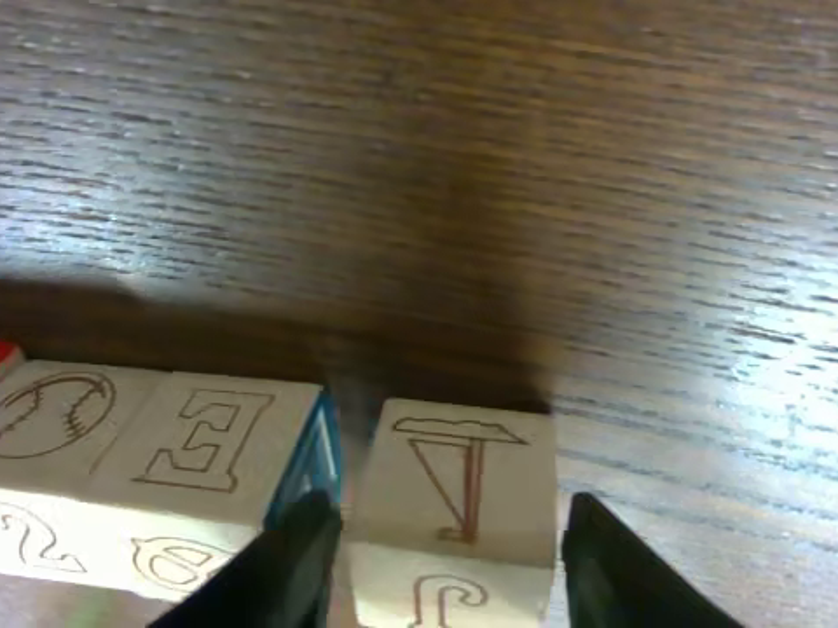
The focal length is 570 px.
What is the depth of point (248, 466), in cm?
8.9
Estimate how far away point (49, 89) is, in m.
0.08
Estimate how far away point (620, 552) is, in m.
0.07
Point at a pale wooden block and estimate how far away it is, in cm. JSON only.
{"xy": [458, 489], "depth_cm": 8.7}
